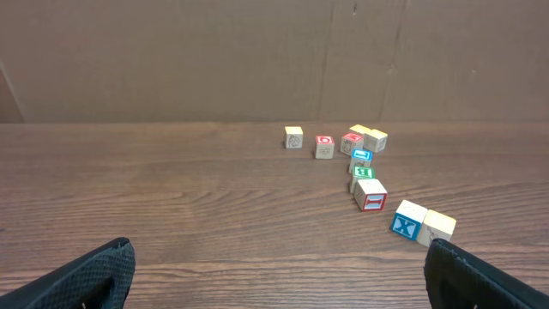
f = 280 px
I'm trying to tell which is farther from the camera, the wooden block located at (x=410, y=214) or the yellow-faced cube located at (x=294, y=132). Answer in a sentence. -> Given the wooden block located at (x=410, y=214) and the yellow-faced cube located at (x=294, y=132), the farther one from the lens is the yellow-faced cube.
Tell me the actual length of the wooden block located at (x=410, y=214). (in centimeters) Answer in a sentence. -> The longest measurement of the wooden block located at (x=410, y=214) is around 4.0 centimeters.
